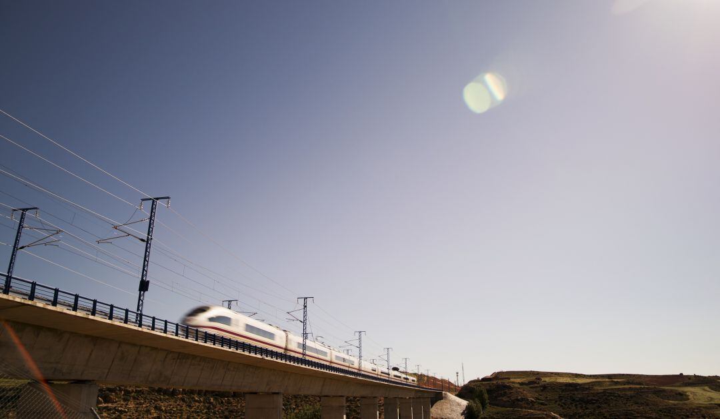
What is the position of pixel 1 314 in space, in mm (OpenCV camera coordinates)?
(-13502, 3944, 16703)

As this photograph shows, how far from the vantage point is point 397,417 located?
78688mm

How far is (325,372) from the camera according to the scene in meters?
44.8

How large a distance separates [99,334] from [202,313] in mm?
15276

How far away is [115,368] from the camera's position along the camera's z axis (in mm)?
22422

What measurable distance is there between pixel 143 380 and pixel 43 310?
8.73 m

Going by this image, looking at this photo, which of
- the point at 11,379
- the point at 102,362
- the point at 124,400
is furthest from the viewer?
the point at 124,400

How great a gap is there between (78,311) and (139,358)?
20.5ft

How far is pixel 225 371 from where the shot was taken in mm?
31750

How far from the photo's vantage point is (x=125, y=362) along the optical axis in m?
23.0

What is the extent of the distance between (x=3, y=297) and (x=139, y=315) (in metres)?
7.21

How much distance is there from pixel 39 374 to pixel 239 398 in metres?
58.9

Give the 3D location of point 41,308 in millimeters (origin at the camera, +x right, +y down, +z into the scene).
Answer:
(-12118, 3781, 16875)

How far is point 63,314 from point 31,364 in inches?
101

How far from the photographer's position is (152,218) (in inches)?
1121

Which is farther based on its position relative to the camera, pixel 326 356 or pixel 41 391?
pixel 326 356

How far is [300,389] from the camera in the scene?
140 ft

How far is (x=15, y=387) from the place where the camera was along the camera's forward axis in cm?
1995

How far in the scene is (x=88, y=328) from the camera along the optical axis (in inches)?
781

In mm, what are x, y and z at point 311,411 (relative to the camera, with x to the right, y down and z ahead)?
(-8055, 33208, 72875)

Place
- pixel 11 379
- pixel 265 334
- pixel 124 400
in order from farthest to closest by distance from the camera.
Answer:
1. pixel 124 400
2. pixel 265 334
3. pixel 11 379

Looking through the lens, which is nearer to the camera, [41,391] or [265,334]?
[41,391]
